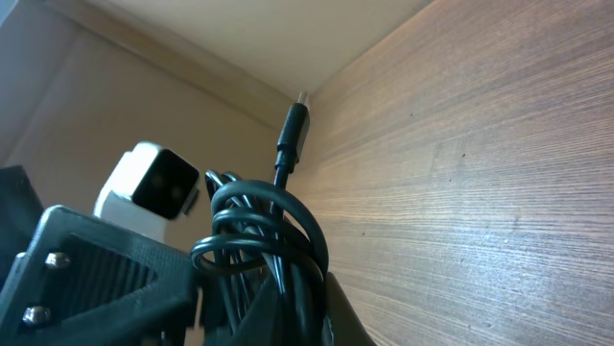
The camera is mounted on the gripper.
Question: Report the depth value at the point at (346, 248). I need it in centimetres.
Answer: About 44.2 centimetres

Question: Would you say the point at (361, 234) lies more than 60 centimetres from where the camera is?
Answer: Nope

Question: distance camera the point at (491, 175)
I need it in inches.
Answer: About 11.3 inches

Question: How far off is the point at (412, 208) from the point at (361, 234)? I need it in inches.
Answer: About 3.6 inches

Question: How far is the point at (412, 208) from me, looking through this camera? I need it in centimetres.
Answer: About 36.0 centimetres

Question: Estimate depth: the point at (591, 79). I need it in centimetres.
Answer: About 24.4 centimetres

